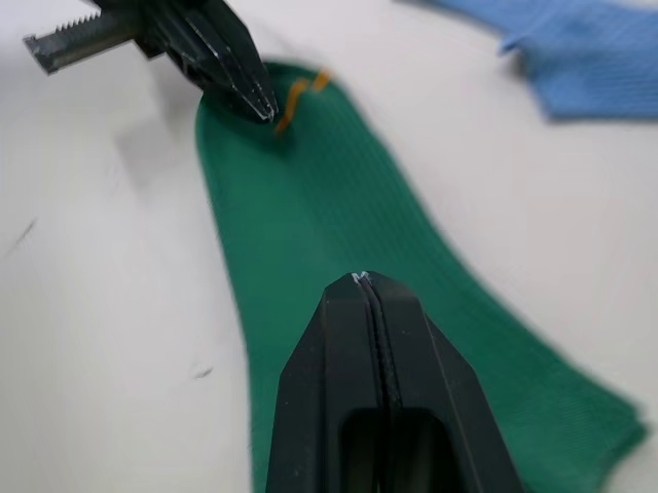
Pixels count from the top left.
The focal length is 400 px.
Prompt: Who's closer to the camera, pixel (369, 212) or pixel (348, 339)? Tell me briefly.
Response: Closer: pixel (348, 339)

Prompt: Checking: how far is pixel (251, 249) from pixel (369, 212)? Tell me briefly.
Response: Looks like 1.9 inches.

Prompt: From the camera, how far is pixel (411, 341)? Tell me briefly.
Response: 2.6 inches or so.

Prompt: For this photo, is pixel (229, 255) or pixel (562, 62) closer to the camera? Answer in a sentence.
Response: Pixel (229, 255) is nearer the lens.

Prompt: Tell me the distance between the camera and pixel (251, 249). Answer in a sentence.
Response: It's about 6.0 inches away.

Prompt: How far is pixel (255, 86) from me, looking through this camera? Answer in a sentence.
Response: The camera is 6.4 inches from pixel (255, 86).

